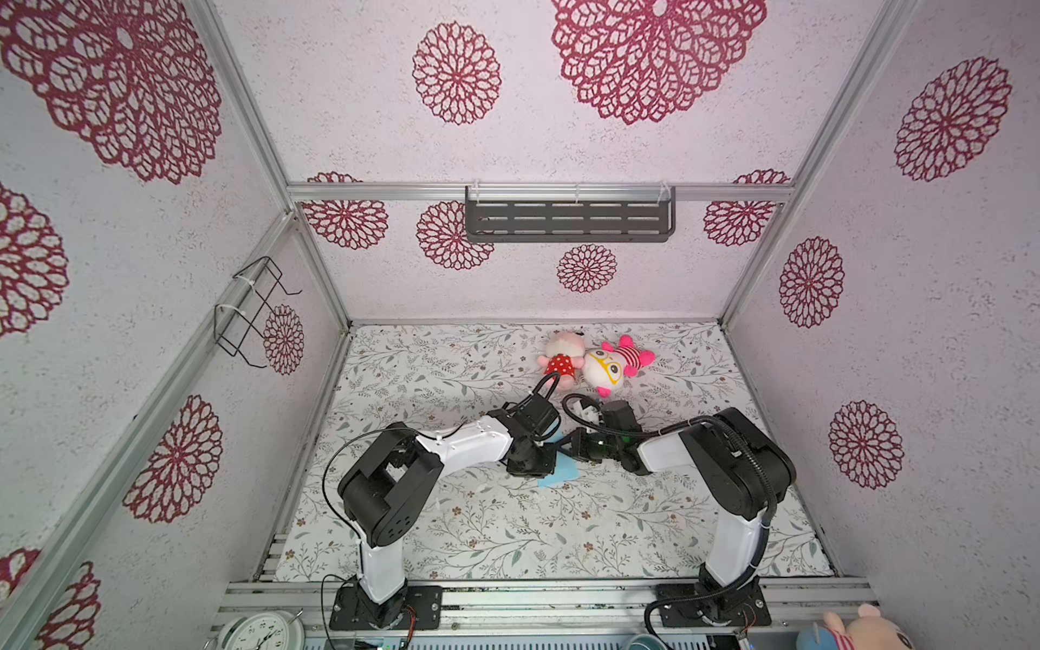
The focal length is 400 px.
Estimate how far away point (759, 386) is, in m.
1.145
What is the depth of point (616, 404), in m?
0.830
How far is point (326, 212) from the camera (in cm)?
100.2
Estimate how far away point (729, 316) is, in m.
1.250
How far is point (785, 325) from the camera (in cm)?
102.3
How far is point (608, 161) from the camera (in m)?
0.916
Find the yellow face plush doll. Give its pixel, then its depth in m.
(605, 368), 1.023 m
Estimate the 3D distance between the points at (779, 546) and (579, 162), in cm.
92.8
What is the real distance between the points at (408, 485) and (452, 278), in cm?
78.3
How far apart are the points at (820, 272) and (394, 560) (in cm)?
104.4
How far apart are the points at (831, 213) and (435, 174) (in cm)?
87.9
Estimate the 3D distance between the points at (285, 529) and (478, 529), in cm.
41.7
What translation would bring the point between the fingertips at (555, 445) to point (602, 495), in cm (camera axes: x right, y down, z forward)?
9.7, 9.7, -7.4
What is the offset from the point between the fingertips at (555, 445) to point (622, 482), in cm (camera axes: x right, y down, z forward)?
14.8, 7.4, -5.4
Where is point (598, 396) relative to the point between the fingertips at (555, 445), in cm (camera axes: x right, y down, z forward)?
11.7, -11.2, 6.5
